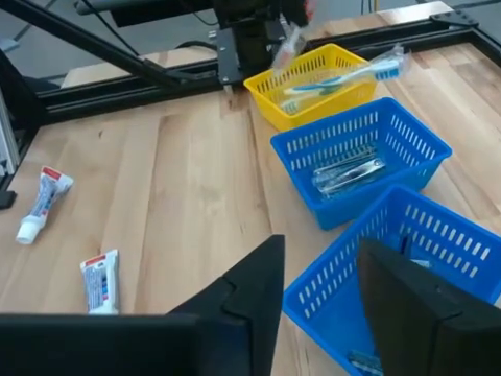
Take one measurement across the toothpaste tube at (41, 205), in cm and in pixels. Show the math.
Actual size ≈ 9.6 cm
Endpoints: (23, 243), (59, 172)
Size in the image = √((59 - 23)² + (243 - 172)²) = 80 px
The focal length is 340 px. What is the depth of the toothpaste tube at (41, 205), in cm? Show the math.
Depth = focal length · actual size / size in the image = 340 · 9.6 / 80 = 40.8 cm
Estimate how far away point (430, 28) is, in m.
0.59
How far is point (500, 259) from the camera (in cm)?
25.8
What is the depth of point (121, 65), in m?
0.49
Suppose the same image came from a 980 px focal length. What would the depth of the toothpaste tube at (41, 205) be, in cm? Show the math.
Depth = focal length · actual size / size in the image = 980 · 9.6 / 80 = 117.6 cm
